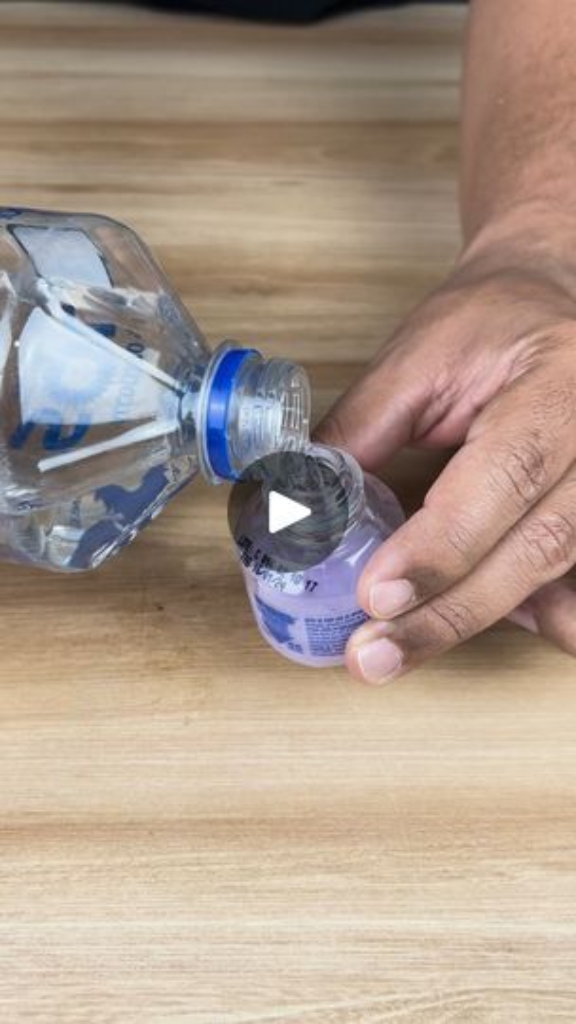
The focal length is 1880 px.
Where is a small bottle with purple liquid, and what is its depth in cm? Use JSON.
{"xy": [315, 556], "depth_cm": 47.8}
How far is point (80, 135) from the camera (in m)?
0.691
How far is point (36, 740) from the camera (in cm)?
49.0
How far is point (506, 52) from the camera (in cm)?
60.8
